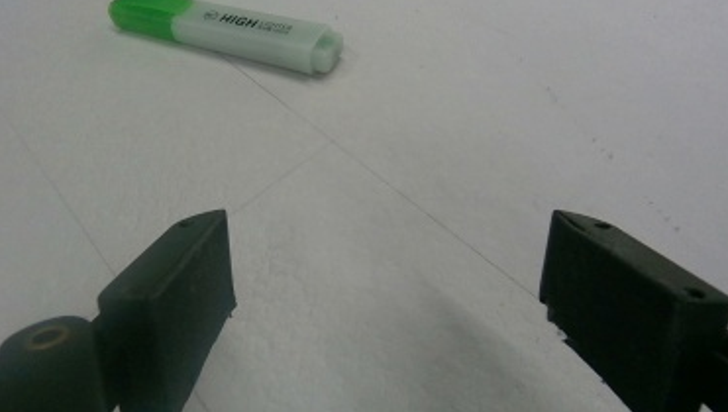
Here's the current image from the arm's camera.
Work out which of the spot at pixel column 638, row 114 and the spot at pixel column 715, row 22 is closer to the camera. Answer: That would be the spot at pixel column 638, row 114.
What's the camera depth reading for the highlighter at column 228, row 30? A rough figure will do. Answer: Depth: 0.19 metres.
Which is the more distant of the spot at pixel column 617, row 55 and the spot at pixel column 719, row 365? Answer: The farther one is the spot at pixel column 617, row 55.
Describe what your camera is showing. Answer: Two dark gripper fingers are spread apart over a white surface with thin lines on it, and a highlighter with a green cap lies near the top left.
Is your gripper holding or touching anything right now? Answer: No, my gripper is open and there is nothing between its fingers.
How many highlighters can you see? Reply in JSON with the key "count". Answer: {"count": 1}
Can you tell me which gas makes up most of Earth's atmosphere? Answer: Nitrogen
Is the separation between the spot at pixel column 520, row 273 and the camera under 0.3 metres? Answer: Yes
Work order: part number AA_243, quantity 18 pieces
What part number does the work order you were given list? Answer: The work order lists part number AA_243.
